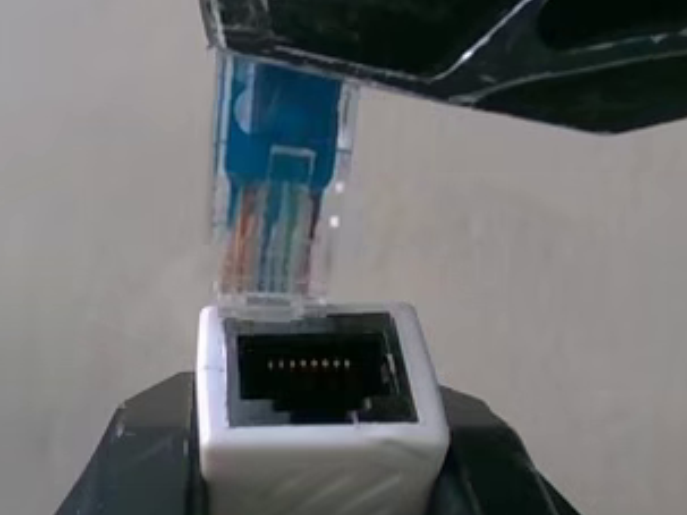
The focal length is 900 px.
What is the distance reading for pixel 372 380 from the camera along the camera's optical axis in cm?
8.2

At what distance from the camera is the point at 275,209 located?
8.7 centimetres

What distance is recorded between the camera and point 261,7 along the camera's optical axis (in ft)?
0.23

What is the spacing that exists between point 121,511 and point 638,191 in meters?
0.11

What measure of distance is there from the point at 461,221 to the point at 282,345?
6.6cm

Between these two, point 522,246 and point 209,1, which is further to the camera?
point 522,246

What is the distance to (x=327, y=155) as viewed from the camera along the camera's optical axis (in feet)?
0.28

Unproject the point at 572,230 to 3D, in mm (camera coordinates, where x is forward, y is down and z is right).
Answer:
(145, -4, 35)

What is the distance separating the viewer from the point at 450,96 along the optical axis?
72 mm

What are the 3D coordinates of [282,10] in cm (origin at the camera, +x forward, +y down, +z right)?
(7.1, -1.9, -0.5)

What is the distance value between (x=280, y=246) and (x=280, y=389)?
0.01 metres

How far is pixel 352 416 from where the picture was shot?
7.6 centimetres

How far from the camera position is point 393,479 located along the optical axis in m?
0.07

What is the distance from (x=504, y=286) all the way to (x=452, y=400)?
5.6 cm

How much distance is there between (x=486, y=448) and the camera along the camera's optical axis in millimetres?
76

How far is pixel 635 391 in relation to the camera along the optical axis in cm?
13.1

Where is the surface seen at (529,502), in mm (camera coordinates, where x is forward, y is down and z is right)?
(70, 19, 14)

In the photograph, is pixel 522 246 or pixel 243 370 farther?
pixel 522 246

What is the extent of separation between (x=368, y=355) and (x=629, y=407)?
6.1 cm

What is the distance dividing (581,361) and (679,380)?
0.54 inches
